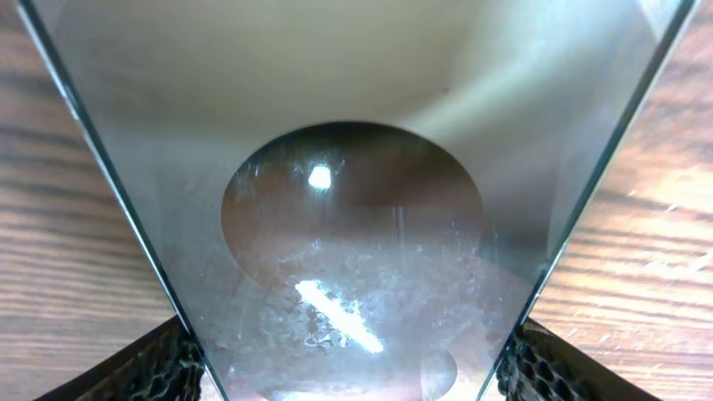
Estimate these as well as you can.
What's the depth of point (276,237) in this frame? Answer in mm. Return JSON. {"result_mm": 71}
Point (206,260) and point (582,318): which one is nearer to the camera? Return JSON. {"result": "point (206,260)"}
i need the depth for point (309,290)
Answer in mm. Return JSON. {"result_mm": 78}
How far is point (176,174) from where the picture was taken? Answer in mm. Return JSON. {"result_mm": 65}
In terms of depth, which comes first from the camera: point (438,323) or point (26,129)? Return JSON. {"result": "point (26,129)"}
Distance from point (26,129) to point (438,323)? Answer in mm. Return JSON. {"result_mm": 88}
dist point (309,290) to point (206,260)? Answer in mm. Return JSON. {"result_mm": 22}
